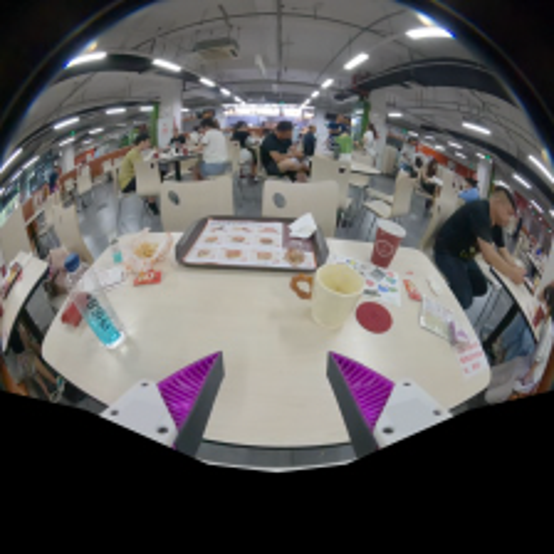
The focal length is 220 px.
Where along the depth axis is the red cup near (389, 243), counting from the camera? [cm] 53.6 cm.
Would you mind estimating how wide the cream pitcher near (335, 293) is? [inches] 4.2 in.
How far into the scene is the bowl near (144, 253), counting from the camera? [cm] 51.4 cm.
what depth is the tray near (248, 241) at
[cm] 64.2 cm.
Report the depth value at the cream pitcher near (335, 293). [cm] 34.7 cm.
